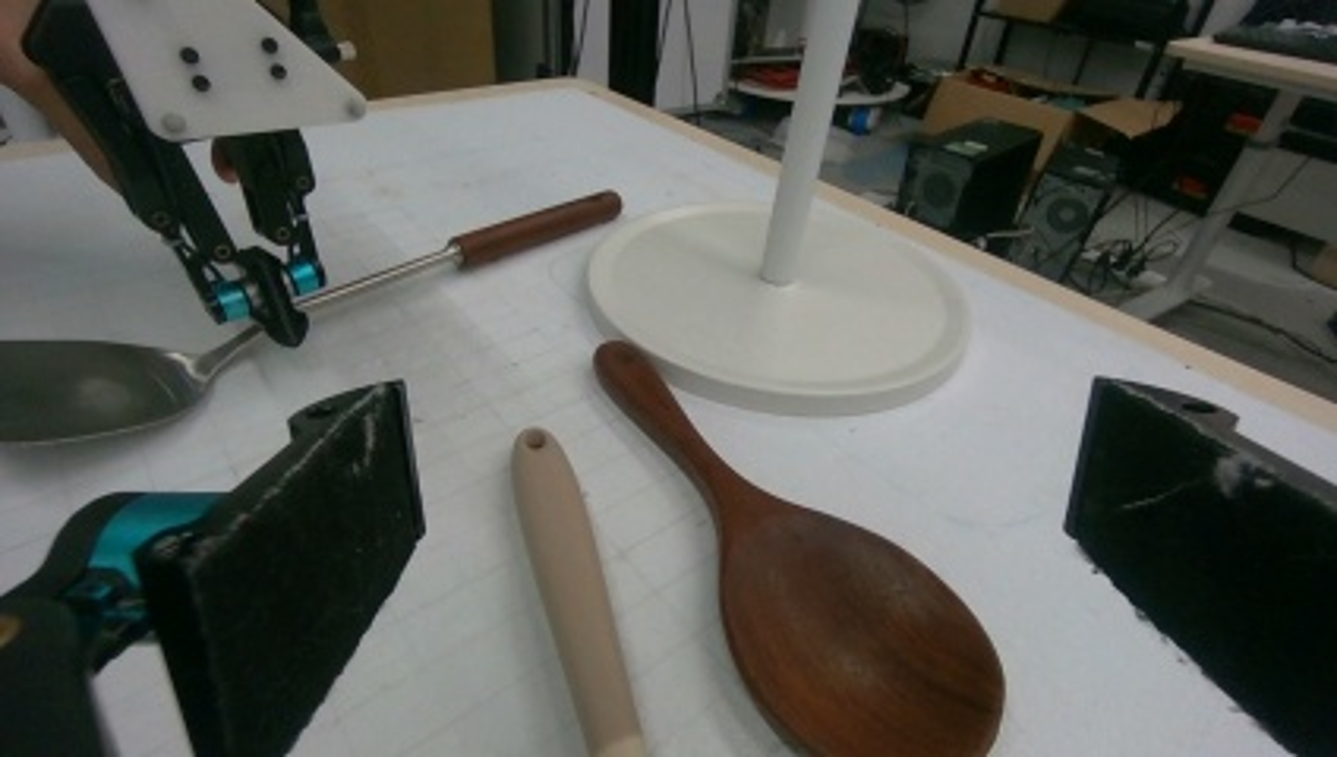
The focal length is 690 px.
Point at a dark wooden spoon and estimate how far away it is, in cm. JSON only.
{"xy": [865, 657], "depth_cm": 19.4}
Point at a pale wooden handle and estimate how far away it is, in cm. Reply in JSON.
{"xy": [550, 503], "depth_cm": 23.2}
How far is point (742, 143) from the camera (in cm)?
253.6
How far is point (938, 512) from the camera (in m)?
0.26
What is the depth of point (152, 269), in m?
0.37
